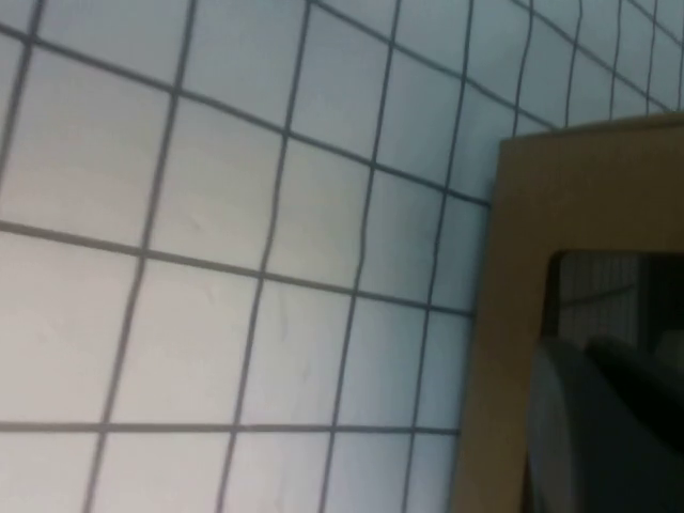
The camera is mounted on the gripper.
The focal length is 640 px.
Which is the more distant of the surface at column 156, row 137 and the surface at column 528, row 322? the surface at column 528, row 322
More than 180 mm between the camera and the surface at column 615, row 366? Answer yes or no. no
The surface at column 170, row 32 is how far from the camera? around 190 mm
